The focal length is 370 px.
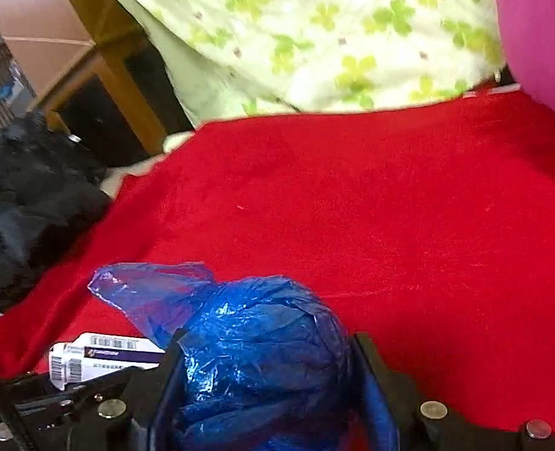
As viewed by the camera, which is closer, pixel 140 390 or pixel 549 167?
pixel 140 390

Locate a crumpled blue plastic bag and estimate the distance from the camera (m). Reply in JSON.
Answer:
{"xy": [262, 369], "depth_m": 0.099}

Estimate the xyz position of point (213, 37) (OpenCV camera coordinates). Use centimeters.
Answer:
(-15.6, -46.6, 82.8)

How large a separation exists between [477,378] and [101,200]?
2.723 ft

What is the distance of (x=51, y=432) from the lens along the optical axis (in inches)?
2.62

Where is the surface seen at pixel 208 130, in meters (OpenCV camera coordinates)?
(-0.135, -0.187, 0.707)

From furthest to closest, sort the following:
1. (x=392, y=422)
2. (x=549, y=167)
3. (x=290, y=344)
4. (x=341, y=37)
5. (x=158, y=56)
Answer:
(x=158, y=56)
(x=341, y=37)
(x=549, y=167)
(x=290, y=344)
(x=392, y=422)

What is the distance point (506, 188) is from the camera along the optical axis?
32.4cm

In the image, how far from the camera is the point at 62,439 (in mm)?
65

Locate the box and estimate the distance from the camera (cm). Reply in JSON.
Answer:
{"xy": [99, 354], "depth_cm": 21.5}

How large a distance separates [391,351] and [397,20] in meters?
0.719

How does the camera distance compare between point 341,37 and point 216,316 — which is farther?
point 341,37

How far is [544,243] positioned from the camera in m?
0.249

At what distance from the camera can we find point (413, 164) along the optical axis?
44.5 centimetres

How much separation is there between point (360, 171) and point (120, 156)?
33.93 inches

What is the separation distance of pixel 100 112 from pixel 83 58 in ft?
0.616

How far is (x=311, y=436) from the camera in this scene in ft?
0.331

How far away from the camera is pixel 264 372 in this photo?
3.86 inches

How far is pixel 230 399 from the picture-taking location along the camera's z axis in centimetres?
9.4
